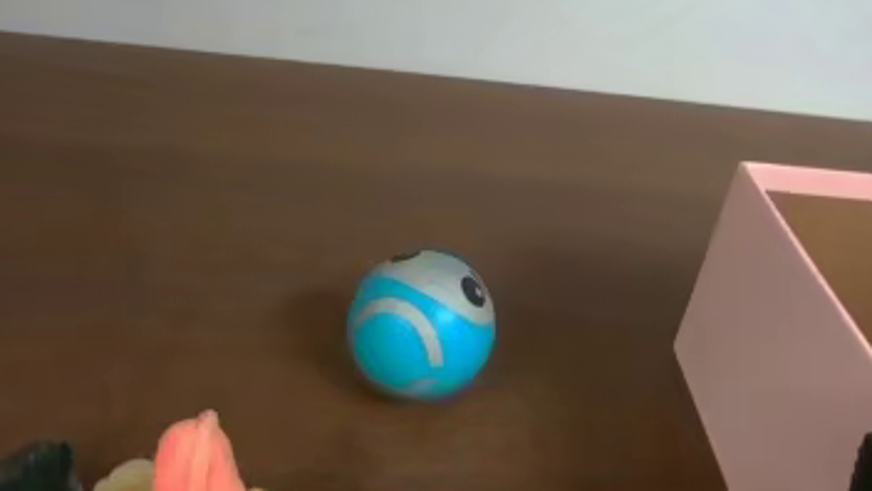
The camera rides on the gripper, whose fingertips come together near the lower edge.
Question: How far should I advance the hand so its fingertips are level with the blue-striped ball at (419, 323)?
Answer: Around 17.5 cm to go.

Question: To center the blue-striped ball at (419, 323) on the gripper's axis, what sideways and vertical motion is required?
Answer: It's 2.1 cm left and 10.2 cm down.

